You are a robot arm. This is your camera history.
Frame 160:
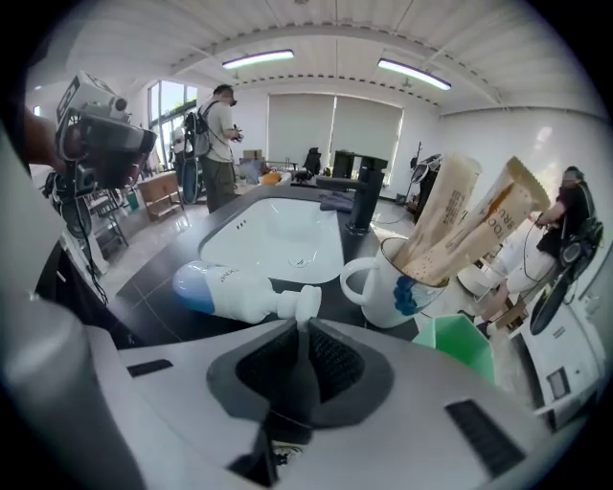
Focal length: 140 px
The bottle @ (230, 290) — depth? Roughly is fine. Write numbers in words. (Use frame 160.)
thirteen centimetres
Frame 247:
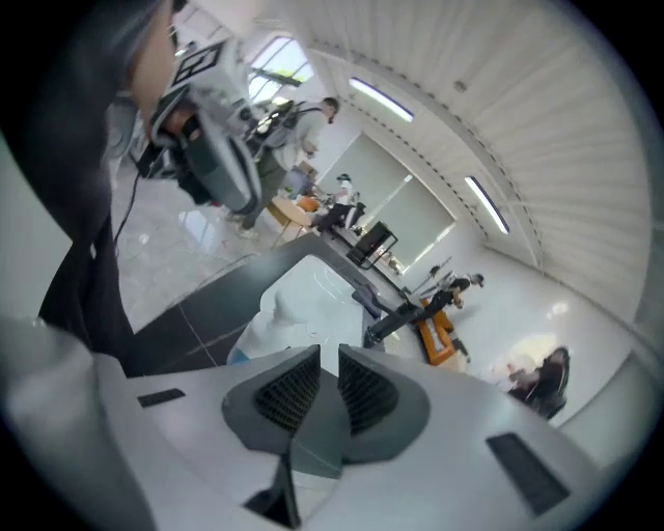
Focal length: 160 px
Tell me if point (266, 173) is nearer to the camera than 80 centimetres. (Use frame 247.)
no
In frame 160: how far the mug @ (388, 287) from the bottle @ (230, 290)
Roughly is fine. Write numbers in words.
fifteen centimetres
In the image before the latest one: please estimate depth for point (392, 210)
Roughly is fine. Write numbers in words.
three hundred nine centimetres
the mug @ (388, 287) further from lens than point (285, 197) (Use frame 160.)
no
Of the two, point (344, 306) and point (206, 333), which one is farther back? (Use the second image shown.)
point (344, 306)
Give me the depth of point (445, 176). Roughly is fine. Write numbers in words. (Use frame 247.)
two hundred eighty-eight centimetres
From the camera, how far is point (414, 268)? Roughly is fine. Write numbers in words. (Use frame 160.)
twelve centimetres
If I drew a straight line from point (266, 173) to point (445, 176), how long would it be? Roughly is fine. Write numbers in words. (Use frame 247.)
three hundred eighty-two centimetres
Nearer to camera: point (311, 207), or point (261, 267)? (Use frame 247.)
point (261, 267)
